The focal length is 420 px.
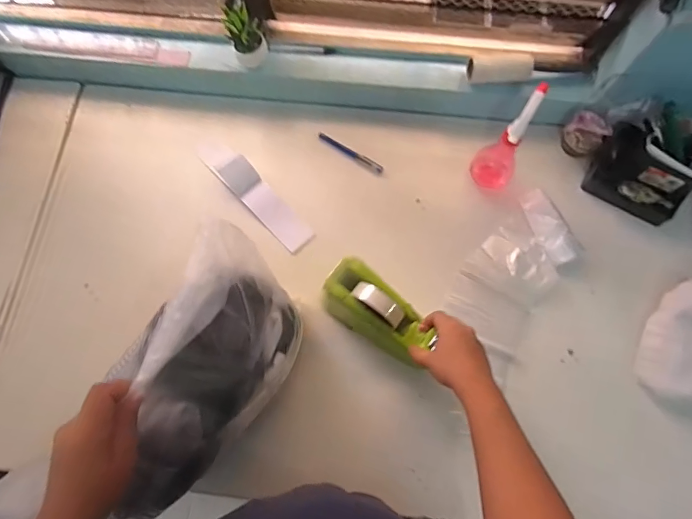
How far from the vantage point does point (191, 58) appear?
78.2 cm

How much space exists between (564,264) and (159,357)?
0.634m

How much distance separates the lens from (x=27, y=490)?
0.355 m

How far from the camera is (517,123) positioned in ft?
2.124

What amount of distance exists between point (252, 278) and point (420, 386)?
35.2 centimetres

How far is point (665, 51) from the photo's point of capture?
64.7cm

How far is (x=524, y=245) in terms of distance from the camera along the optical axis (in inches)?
28.71

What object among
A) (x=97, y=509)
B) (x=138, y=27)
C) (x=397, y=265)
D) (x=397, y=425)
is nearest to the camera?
(x=97, y=509)

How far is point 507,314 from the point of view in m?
0.704

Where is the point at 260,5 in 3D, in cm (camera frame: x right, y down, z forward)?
(-14.4, -42.8, 71.8)

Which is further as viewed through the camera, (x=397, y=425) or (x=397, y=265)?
(x=397, y=265)

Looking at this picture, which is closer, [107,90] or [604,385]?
[604,385]

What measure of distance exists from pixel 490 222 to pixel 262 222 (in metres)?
0.398

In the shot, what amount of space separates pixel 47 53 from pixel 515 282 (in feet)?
3.120

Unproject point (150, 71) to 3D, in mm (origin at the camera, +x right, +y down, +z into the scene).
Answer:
(-371, -355, 798)

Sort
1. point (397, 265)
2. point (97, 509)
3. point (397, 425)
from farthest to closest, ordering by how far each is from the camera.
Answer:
point (397, 265) > point (397, 425) > point (97, 509)

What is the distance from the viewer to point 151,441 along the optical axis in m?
0.390

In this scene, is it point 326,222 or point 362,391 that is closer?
point 362,391

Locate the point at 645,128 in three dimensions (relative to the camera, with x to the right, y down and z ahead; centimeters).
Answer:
(48.6, -21.2, 71.3)

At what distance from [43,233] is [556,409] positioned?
0.927m

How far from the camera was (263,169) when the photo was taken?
0.781 metres

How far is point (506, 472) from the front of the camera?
424mm

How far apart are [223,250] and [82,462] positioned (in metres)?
0.215
